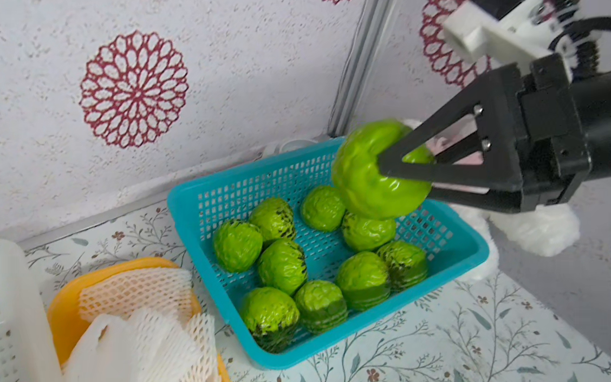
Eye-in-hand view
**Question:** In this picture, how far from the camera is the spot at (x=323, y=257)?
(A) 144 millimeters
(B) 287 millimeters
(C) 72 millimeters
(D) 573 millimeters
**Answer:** (D) 573 millimeters

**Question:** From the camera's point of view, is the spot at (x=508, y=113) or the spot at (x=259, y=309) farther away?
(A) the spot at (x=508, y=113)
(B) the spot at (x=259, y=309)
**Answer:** (B) the spot at (x=259, y=309)

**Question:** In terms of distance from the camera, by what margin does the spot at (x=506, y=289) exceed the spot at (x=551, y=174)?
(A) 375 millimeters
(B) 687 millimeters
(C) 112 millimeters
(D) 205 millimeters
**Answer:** (A) 375 millimeters

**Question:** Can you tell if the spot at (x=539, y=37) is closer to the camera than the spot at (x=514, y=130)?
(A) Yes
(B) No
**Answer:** (B) No

